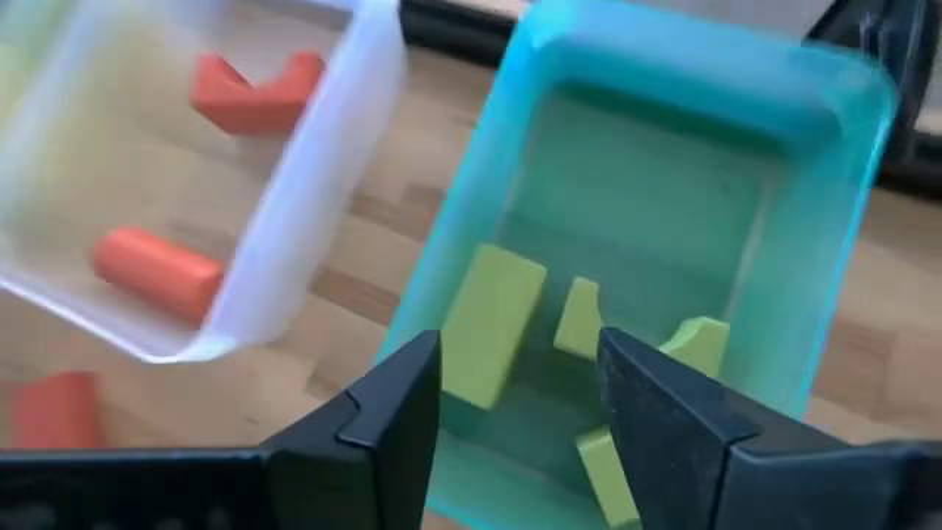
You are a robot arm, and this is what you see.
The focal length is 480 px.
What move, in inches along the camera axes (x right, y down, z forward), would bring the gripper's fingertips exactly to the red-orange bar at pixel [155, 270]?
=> -6.4, -0.7, 4.5
